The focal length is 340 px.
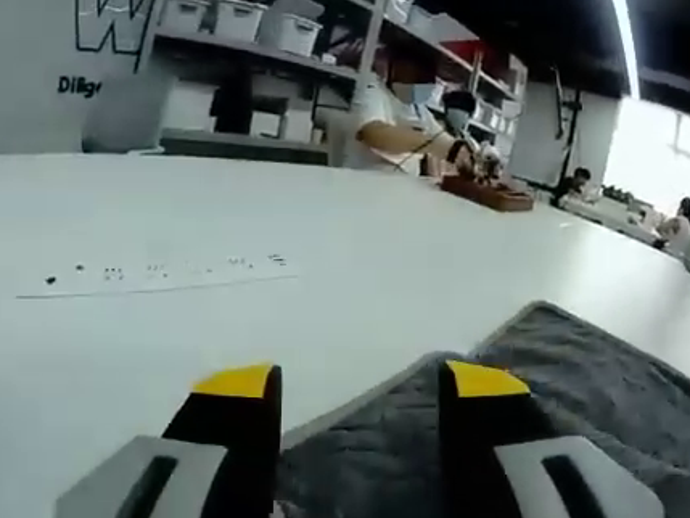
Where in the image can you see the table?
(29, 330)

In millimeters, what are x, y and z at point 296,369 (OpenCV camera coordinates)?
(-31, 71, 209)

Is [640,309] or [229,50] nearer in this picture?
[640,309]

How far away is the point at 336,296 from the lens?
0.310 m

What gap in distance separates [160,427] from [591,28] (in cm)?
474.3

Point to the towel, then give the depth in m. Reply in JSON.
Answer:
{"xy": [608, 394], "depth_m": 0.206}

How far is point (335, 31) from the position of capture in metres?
2.352

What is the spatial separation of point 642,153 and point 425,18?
4.338m

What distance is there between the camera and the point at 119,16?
4.774 ft

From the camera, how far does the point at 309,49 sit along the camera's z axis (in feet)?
6.062

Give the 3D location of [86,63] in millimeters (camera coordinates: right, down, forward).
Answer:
(-1742, -1204, 1470)

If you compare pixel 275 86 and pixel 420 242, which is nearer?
pixel 420 242

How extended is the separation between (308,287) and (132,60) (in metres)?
2.360

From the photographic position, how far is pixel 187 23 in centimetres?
145.4

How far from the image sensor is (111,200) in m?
0.393

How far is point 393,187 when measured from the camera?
37.89 inches

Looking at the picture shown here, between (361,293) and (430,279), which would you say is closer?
(361,293)

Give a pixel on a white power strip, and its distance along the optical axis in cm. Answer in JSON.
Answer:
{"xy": [158, 269], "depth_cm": 27.3}

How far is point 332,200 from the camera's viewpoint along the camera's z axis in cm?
65.4

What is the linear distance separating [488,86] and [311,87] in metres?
2.297
